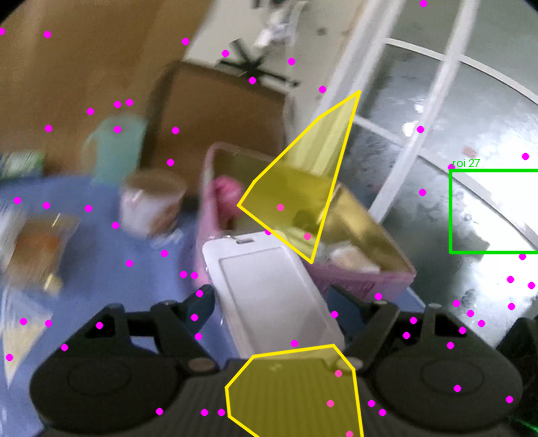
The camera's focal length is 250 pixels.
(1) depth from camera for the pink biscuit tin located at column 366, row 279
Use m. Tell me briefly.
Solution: Estimated at 0.281 metres.
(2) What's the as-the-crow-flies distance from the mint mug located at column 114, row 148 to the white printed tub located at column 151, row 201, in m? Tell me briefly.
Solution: Looks like 0.159 metres.
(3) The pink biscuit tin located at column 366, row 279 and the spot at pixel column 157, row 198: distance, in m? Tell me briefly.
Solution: roughly 0.260 metres
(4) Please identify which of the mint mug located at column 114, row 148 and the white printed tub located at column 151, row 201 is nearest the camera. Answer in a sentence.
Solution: The white printed tub is closest.
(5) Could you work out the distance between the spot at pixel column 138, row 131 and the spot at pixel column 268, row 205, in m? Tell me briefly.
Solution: Close to 0.273 metres.
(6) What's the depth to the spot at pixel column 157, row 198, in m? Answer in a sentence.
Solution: That's 0.261 metres.
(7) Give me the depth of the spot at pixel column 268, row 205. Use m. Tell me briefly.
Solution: Roughly 0.476 metres from the viewpoint.
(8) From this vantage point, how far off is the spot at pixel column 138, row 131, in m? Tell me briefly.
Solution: 0.334 metres.
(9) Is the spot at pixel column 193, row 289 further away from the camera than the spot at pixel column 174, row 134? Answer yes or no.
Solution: No.
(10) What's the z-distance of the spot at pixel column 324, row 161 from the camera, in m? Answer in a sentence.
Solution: The spot at pixel column 324, row 161 sits about 0.716 metres away.
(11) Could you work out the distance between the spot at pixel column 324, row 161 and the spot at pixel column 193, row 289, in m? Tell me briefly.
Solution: Approximately 0.591 metres.
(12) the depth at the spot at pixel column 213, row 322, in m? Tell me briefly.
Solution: 0.215 metres, roughly.
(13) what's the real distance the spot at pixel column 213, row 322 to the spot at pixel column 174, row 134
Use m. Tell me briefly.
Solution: Close to 0.373 metres.
